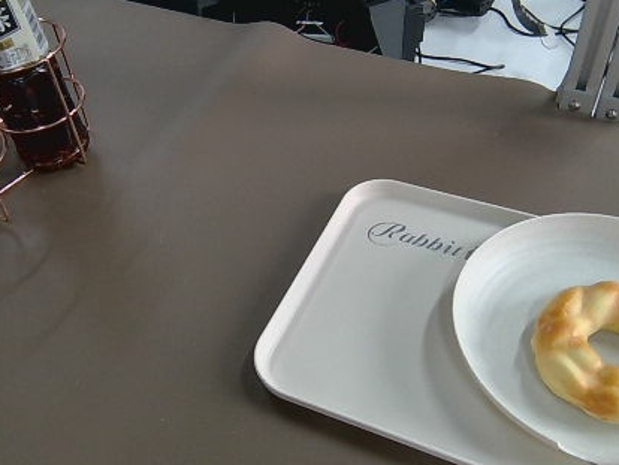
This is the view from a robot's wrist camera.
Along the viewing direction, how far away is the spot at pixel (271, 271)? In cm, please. 53.4
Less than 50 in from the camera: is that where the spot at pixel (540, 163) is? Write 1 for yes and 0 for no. 1
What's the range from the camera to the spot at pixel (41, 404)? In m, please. 0.459
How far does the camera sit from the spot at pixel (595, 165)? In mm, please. 600
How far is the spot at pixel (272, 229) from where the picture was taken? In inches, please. 22.2
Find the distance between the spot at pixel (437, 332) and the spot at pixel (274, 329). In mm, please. 114
